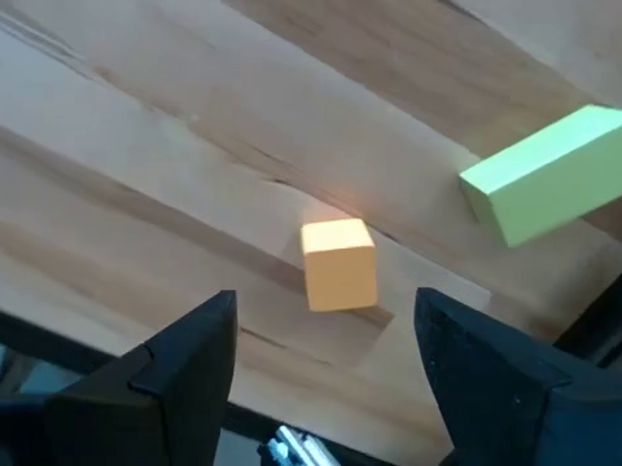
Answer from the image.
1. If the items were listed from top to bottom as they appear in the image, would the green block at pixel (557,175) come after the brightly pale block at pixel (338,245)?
no
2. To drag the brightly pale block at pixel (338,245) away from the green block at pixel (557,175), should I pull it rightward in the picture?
no
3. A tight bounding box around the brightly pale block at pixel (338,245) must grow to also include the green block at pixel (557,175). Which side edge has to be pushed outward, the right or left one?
right
